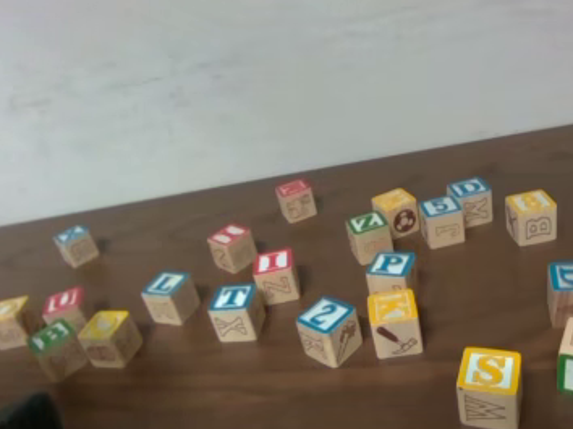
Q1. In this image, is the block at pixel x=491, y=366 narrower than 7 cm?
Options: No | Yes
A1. Yes

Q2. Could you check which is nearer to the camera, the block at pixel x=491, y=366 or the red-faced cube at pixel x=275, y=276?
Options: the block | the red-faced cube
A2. the block

